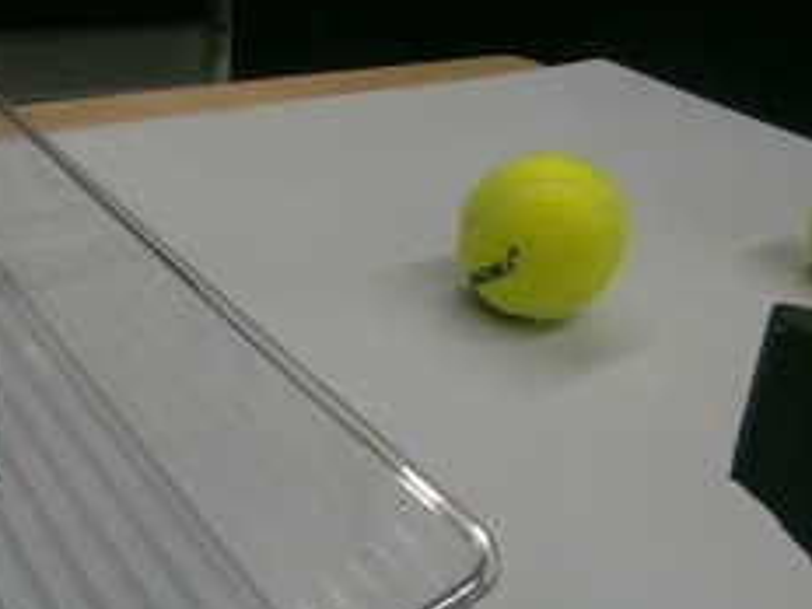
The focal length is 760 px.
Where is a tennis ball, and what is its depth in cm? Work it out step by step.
Pixel: (540, 211)
Edge pixels: (460, 236), (624, 236)
Size in the image = 624 - 460 = 164 px
Actual size ~ 6.3 cm
Distance from the camera = focal length * actual size / size in the image = 760 * 6.3 / 164 = 29.2 cm
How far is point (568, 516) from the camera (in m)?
0.23
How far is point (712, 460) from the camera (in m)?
0.26
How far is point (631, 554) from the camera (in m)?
0.22
